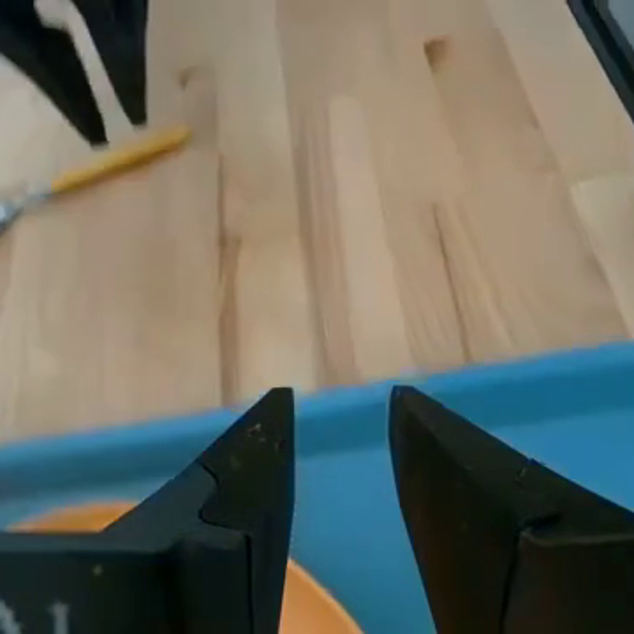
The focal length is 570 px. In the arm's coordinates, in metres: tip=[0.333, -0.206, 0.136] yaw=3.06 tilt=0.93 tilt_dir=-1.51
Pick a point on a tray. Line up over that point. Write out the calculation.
Tray: at (534, 441)
Where the gripper would land: (388, 557)
Gap right in the image ~ 0.064 m
Gap up in the image ~ 0.042 m
Image right, in the arm's axes = (cos(yaw), sin(yaw)) = (cos(3.06), sin(3.06)) = (-0.997, 0.082)
Image up, in the arm's axes = (-sin(yaw), cos(yaw)) = (-0.082, -0.997)
Move = gap right * image right + gap up * image up = 0.064 * (-0.997, 0.082) + 0.042 * (-0.082, -0.997) = (-0.067, -0.037) m
Goal = tip + move = (0.333, -0.206) + (-0.067, -0.037) = (0.266, -0.243) m
Distance to move = sqrt((-0.067)**2 + (-0.037)**2) = 0.077 m
Lined up already (within 0.02 m)? 0.077 >= 0.02, so no
